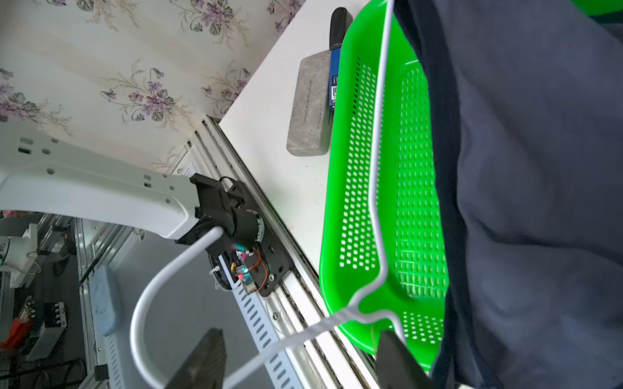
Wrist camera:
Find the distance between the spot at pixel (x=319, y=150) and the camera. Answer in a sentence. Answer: Looking through the camera, the spot at pixel (x=319, y=150) is about 44.7 cm away.
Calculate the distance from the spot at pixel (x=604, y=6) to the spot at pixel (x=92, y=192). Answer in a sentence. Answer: Measured in 3D, the distance from the spot at pixel (x=604, y=6) to the spot at pixel (x=92, y=192) is 49.6 cm.
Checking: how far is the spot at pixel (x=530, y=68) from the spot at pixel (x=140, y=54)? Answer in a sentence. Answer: A string stretched from the spot at pixel (x=530, y=68) to the spot at pixel (x=140, y=54) would measure 59.1 cm.
